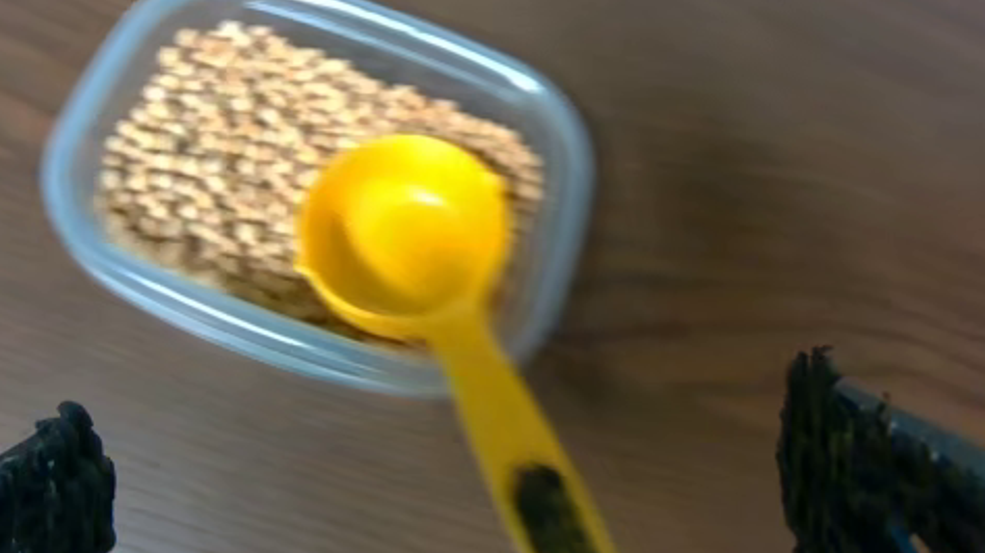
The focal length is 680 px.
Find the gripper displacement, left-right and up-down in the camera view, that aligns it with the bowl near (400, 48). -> 0.8cm left / 2.5cm up.
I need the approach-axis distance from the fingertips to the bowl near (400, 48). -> 16.9cm.
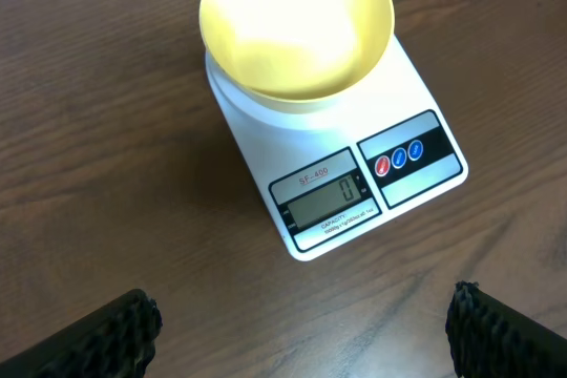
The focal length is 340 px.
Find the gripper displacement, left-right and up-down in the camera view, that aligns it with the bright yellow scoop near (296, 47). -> 0.6cm left / 5.6cm up.
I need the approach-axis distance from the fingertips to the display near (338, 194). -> 15.2cm.
